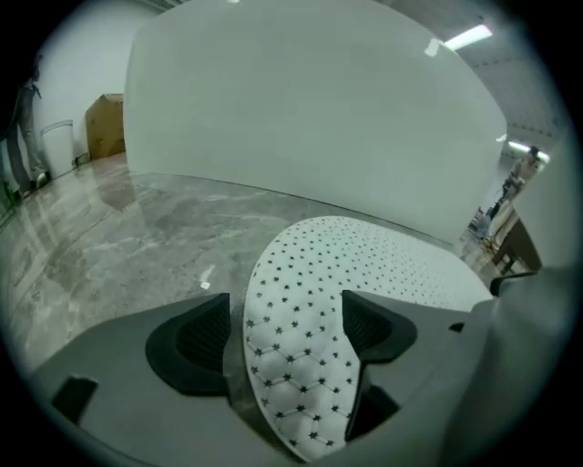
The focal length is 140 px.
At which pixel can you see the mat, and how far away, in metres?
(301,347), 0.087 metres

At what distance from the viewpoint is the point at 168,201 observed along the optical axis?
0.209 m

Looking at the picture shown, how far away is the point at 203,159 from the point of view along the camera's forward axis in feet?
0.958

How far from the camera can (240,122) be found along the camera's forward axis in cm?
24.2

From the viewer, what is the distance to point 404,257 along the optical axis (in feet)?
0.692

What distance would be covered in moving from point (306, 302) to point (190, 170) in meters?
0.414

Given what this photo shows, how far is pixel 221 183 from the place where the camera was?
31.3cm

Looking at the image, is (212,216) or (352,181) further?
(352,181)

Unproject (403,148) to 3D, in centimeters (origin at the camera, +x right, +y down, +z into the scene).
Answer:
(25.7, -18.5, 23.1)

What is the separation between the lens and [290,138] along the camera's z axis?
0.843 feet

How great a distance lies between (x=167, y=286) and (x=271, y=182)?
285mm

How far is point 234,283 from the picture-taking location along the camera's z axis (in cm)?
12.4

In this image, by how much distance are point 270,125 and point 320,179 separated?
0.527ft

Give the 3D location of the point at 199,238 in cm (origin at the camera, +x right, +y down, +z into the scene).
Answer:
(-11.6, 1.2, 15.9)

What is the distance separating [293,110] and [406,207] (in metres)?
0.370

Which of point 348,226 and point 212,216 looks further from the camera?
point 348,226

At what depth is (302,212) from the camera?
0.271m

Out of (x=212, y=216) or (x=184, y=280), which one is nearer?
(x=184, y=280)
